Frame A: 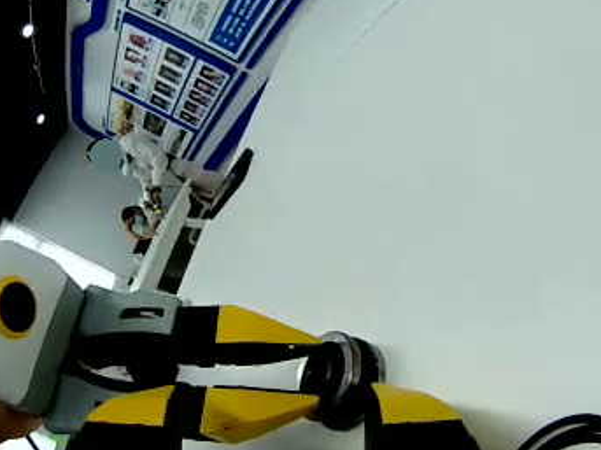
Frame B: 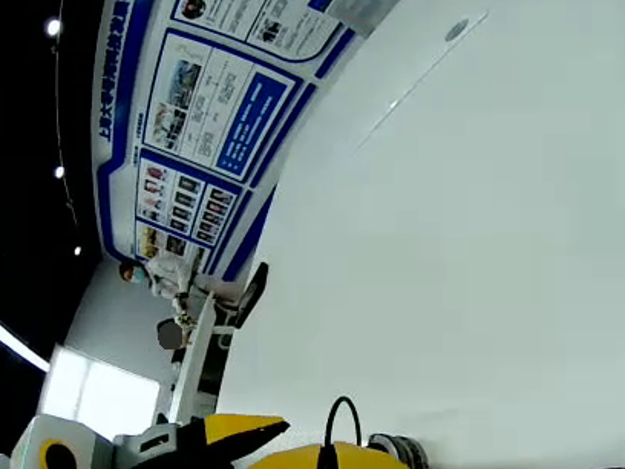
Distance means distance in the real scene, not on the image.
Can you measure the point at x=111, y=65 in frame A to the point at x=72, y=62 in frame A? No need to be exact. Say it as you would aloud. Fifty-two centimetres.
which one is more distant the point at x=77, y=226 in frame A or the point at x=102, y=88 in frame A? The point at x=77, y=226 in frame A.
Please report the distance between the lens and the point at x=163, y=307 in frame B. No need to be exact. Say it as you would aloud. Four hundred four centimetres.
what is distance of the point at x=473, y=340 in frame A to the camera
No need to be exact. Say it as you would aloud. Eleven centimetres.
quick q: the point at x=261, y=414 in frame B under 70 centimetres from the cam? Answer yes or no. Yes.
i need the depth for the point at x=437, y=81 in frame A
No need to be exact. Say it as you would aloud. Twenty-one centimetres.
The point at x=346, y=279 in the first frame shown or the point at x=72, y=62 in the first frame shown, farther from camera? The point at x=72, y=62 in the first frame shown.
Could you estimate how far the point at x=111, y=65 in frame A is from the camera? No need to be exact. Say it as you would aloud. Two hundred ninety-two centimetres.
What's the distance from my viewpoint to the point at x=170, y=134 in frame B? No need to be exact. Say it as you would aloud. Two hundred fifty-two centimetres.
